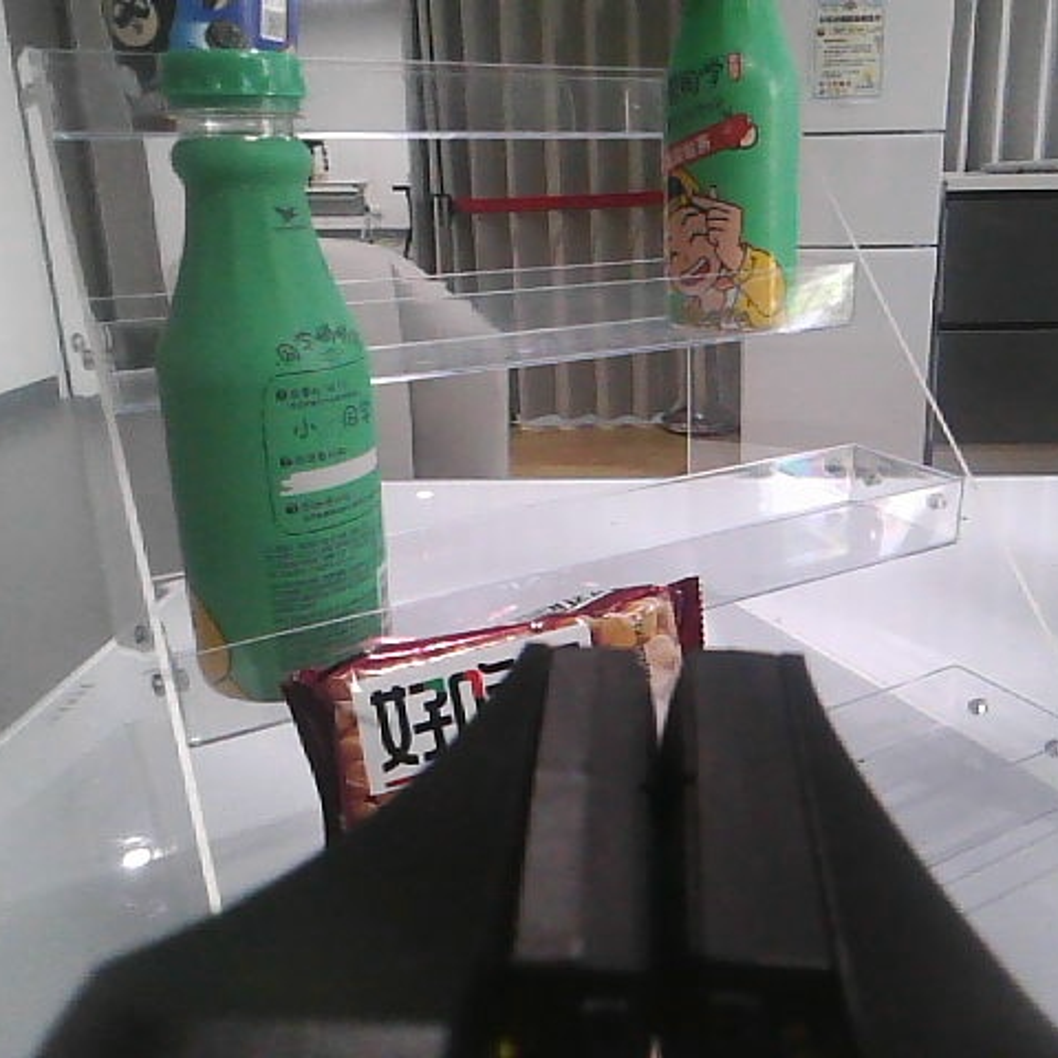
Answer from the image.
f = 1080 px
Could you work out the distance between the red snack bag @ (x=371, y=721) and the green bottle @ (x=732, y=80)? About 12.6 in
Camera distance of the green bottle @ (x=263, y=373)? About 13.1 in
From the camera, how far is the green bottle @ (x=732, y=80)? About 19.0 in
